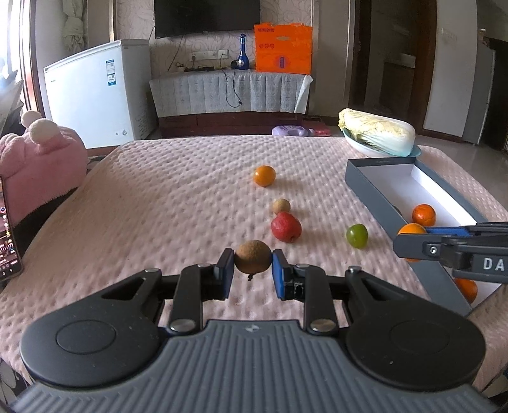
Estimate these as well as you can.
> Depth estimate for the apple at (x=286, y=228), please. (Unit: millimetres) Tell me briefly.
The apple at (x=286, y=228) appears at a camera distance of 266 mm.
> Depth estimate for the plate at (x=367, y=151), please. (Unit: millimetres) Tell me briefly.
The plate at (x=367, y=151) appears at a camera distance of 449 mm.
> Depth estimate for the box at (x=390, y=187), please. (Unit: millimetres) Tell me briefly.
The box at (x=390, y=187) appears at a camera distance of 372 mm.
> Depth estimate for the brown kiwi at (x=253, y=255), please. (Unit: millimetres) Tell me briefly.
The brown kiwi at (x=253, y=255) appears at a camera distance of 143 mm.
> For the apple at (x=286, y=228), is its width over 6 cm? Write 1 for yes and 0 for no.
0
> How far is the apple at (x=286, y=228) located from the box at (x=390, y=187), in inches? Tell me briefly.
The 3D distance between the apple at (x=286, y=228) and the box at (x=390, y=187) comes to 9.4 in.
